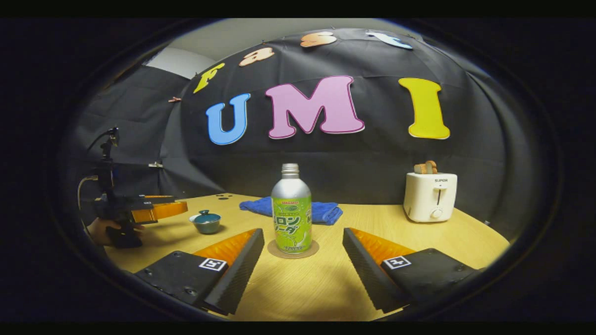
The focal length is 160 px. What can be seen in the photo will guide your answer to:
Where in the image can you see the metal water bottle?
[292, 211]

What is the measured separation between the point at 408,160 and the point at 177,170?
126.0 cm

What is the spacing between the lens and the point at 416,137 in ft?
1.45

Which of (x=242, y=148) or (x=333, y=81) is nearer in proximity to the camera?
(x=333, y=81)

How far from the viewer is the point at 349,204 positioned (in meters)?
0.59

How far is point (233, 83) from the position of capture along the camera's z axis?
672mm

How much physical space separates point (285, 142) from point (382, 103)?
424mm

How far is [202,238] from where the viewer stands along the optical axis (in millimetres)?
301

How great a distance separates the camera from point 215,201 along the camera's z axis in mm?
679

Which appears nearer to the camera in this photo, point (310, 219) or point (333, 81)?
point (310, 219)

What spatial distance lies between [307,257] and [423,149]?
0.55 m

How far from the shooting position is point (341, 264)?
21.5 centimetres

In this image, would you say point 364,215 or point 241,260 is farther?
point 364,215

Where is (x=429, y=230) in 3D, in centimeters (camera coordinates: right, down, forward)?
(33.3, 17.6, 26.1)

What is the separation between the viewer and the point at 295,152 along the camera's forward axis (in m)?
0.63

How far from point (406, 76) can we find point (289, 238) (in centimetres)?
72.2

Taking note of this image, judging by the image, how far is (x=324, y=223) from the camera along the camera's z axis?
41.0 cm

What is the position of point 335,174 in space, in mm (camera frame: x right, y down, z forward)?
(143, 29, 594)
